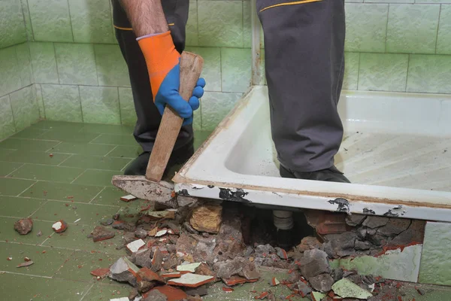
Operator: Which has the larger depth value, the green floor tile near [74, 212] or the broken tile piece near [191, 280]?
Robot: The green floor tile
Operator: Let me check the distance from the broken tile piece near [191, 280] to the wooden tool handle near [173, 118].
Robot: 0.39 m
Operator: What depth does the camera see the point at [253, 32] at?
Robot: 2.54 m
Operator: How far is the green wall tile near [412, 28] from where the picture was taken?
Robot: 2.40 m
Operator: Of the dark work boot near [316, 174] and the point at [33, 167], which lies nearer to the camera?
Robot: The dark work boot near [316, 174]
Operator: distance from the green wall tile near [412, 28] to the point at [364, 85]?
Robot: 0.24 m
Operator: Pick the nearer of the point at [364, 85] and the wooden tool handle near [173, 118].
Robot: The wooden tool handle near [173, 118]
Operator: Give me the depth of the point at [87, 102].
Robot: 2.83 m
